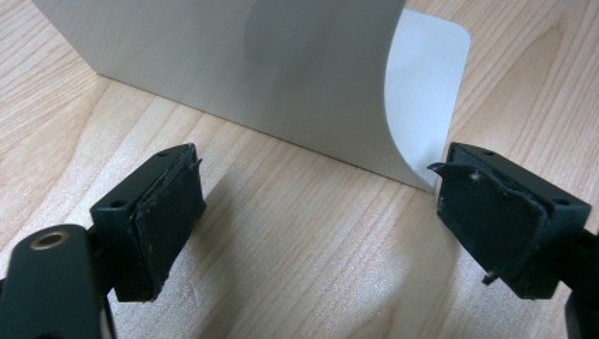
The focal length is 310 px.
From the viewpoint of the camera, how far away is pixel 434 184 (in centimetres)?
10.2

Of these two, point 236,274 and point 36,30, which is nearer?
point 236,274

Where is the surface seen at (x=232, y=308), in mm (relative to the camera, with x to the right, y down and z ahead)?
(-19, 40, 88)

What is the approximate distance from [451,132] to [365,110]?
5.7 cm

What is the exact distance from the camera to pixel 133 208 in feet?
0.196

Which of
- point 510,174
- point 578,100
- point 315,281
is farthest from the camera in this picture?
point 578,100

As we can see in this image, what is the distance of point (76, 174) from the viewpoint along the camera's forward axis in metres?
0.105

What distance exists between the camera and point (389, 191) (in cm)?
10.3

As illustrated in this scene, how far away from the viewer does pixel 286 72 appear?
0.077m

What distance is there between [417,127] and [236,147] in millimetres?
66

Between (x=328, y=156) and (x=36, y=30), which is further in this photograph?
(x=36, y=30)

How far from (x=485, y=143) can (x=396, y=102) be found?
0.115ft

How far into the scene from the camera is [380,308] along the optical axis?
0.289 ft

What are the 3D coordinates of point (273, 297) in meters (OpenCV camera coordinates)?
(-0.007, 0.037, 0.089)

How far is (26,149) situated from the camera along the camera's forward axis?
10.9cm

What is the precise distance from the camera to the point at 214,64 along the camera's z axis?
79 millimetres

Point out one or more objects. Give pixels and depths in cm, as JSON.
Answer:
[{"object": "pale rack panel", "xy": [247, 69], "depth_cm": 8.0}]

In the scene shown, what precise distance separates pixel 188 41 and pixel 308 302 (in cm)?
7.8
